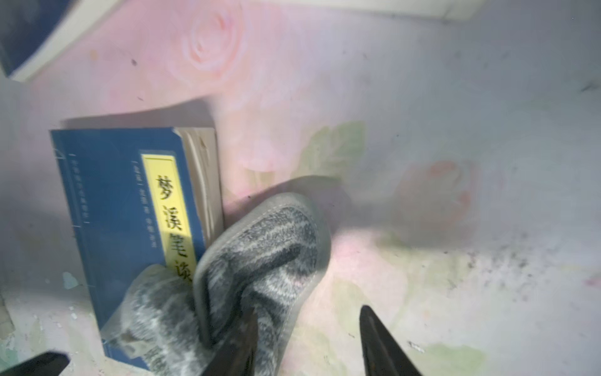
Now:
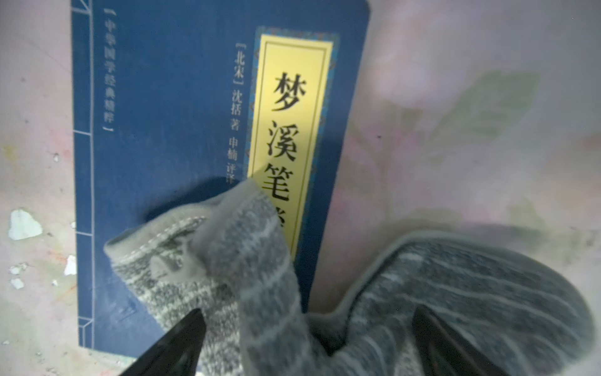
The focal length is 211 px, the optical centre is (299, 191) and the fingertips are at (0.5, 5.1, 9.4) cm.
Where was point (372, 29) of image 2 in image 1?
[219, 122]
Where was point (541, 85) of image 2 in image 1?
[369, 130]
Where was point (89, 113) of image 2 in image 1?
[76, 214]
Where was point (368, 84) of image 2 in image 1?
[230, 160]
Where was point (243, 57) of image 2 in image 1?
[137, 168]
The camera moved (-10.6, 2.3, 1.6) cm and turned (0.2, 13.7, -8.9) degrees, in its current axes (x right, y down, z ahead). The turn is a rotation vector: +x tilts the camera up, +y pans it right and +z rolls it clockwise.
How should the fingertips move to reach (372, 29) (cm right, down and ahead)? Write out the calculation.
Same point in image 1: (219, 122)
Lens distortion: small
Corrected for the turn = (219, 122) rotated by (-0.2, -13.7, 8.9) degrees = (169, 97)
Disparity in x = 169 - 372 = -203 px
Pixels from centre = 169 - 299 = -130 px
Depth = (focal length * move right - pixels from centre * move ahead) / disparity = (211 * (-10.6) - (-130) * 1.6) / (-203) = (-2236.6 - (-208)) / (-203) = -2028.6 / (-203) = 10.0 cm
Right of the camera ≈ 3.5 cm
Down from the camera ≈ -7.1 cm
Offset = (right, down, depth) - fingertips = (3.5, -7.1, 10.0) - (0.5, 5.1, 9.4) = (3.0, -12.2, 0.6) cm
Would the fingertips close on that exact spot? no
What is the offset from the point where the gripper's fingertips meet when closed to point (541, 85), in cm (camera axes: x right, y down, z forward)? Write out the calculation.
Same point in image 1: (369, 130)
Lens distortion: small
Corrected for the turn = (369, 130) rotated by (-0.2, -13.7, 8.9) degrees = (324, 141)
Disparity in x = 324 - 541 = -217 px
Pixels from centre = 324 - 299 = 25 px
Depth = (focal length * move right - pixels from centre * move ahead) / disparity = (211 * (-10.6) - 25 * 1.6) / (-217) = (-2236.6 - 40) / (-217) = -2276.6 / (-217) = 10.5 cm
Right of the camera ≈ 12.1 cm
Down from the camera ≈ -4.9 cm
Offset = (right, down, depth) - fingertips = (12.1, -4.9, 10.5) - (0.5, 5.1, 9.4) = (11.6, -10.0, 1.1) cm
Would the fingertips close on that exact spot? no
